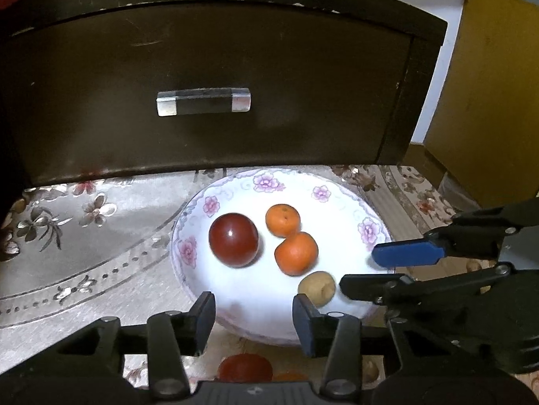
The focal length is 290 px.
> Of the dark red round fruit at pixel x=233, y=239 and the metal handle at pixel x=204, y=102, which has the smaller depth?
The dark red round fruit.
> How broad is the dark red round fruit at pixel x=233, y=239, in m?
Around 0.040m.
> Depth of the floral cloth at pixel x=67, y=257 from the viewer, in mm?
Around 234mm.
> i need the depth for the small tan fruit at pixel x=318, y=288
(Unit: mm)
Around 205mm.
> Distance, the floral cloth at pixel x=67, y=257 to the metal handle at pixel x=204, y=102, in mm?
Around 195mm.
